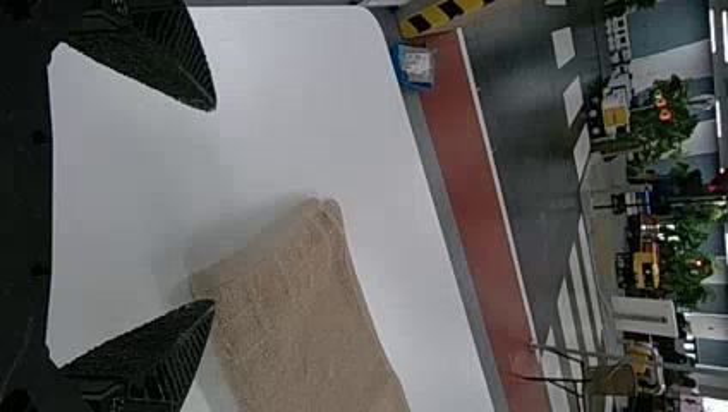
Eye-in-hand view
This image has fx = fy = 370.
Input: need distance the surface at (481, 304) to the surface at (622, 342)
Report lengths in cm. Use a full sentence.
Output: Taking depth into account, the surface at (481, 304) and the surface at (622, 342) are 678 cm apart.
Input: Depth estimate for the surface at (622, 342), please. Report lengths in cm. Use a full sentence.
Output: In camera coordinates, the surface at (622, 342) has a depth of 739 cm.
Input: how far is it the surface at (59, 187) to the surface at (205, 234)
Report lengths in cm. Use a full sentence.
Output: From the surface at (59, 187) to the surface at (205, 234) it is 9 cm.
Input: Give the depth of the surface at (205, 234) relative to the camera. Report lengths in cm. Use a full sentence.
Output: Relative to the camera, the surface at (205, 234) sits at a depth of 28 cm.
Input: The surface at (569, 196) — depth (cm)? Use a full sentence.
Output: From the look of it, the surface at (569, 196) is 540 cm from the camera.
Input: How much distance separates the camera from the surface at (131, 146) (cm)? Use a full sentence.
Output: The z-distance from the camera to the surface at (131, 146) is 25 cm.
